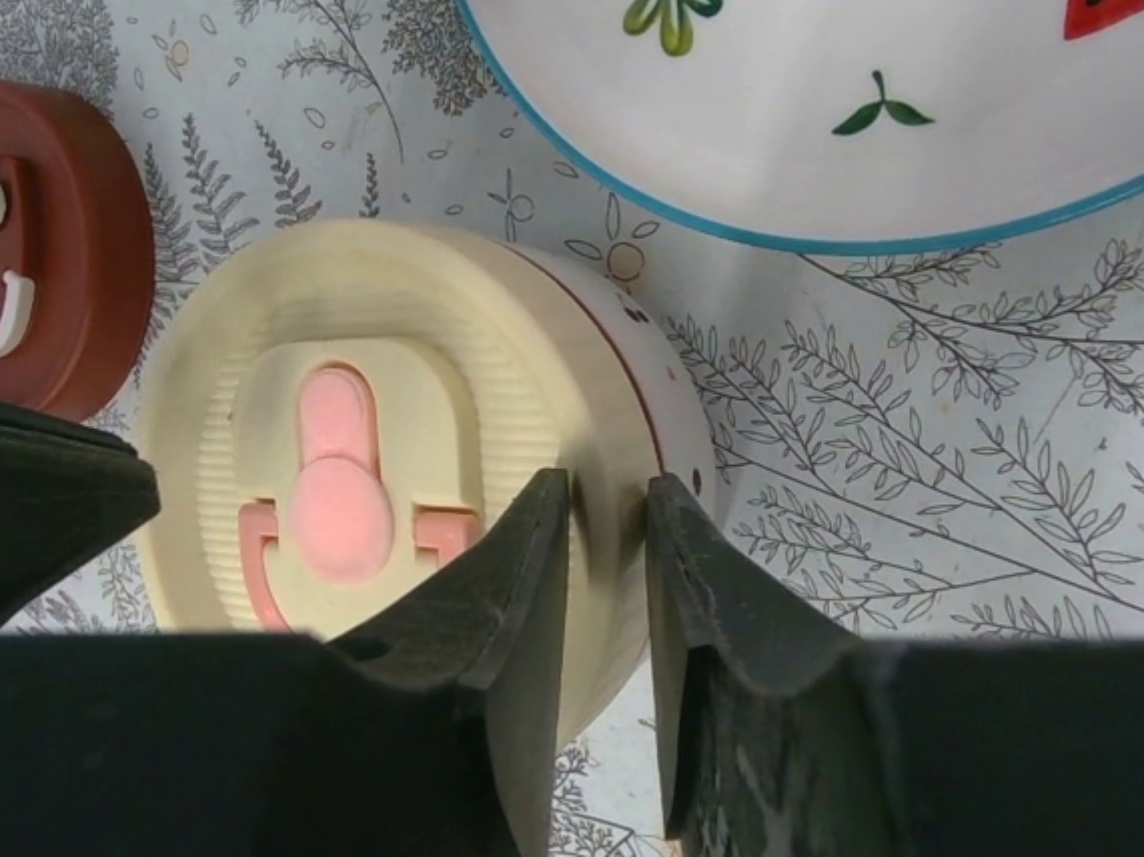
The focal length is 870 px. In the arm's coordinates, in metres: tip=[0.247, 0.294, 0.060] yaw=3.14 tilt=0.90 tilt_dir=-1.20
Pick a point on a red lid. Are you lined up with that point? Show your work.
Red lid: at (19, 135)
Spot straight below the gripper: (608, 492)
Error right in the image ≈ -0.223 m
Error up in the image ≈ 0.093 m
Image right, in the arm's axes = (cos(yaw), sin(yaw)) = (cos(3.14), sin(3.14)) = (-1.000, 0.002)
Image up, in the arm's axes = (-sin(yaw), cos(yaw)) = (-0.002, -1.000)
Move = error right × image right + error up × image up = -0.223 × (-1.000, 0.002) + 0.093 × (-0.002, -1.000) = (0.223, -0.093) m
New position = tip + move = (0.247, 0.294) + (0.223, -0.093) = (0.470, 0.201) m
Length of the move = √(0.223² + (-0.093)²) = 0.242 m
Lined up (within 0.02 m)? 0.242 ≥ 0.02, so no
